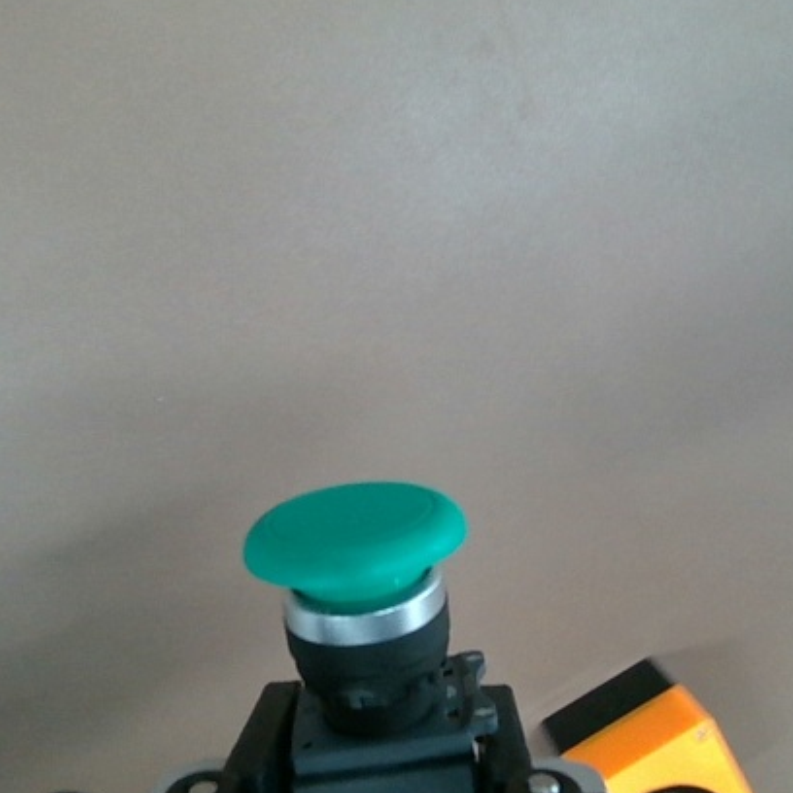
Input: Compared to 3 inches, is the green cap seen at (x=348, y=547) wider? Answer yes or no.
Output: No.
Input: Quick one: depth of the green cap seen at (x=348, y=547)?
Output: 12.6 centimetres.
